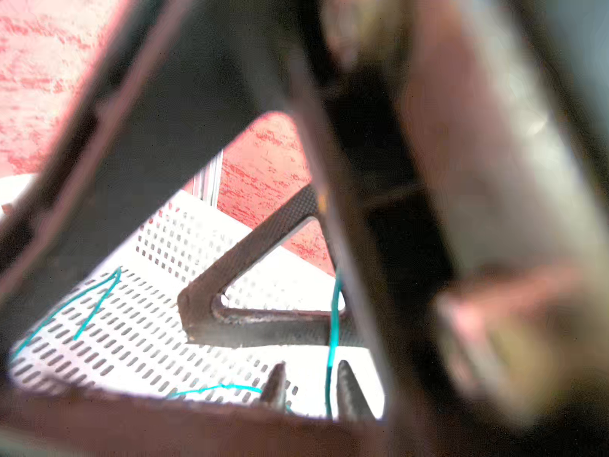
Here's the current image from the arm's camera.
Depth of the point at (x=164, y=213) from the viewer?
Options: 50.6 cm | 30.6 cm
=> 30.6 cm
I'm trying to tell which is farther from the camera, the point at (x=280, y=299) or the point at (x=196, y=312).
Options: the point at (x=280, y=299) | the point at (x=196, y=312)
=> the point at (x=280, y=299)
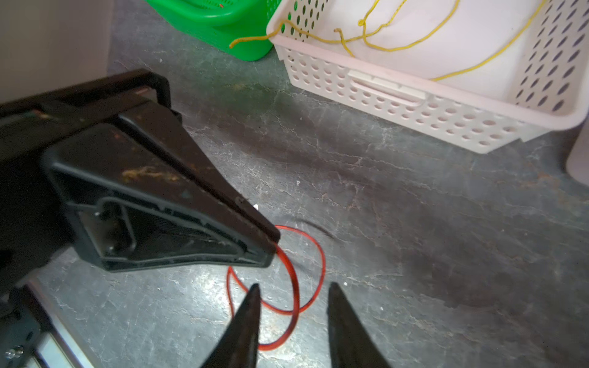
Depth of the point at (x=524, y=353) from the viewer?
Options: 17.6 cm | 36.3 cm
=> 17.6 cm
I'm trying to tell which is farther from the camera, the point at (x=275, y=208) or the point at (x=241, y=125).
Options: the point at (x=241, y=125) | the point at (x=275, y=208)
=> the point at (x=241, y=125)
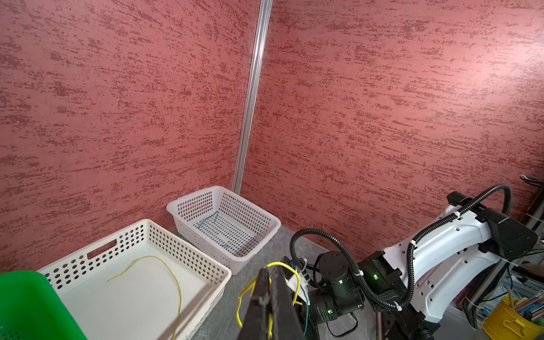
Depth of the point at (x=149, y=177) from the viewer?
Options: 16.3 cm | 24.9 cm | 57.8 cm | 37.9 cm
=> 57.8 cm
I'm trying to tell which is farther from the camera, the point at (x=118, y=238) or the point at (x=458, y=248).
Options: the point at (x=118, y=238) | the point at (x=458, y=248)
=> the point at (x=118, y=238)
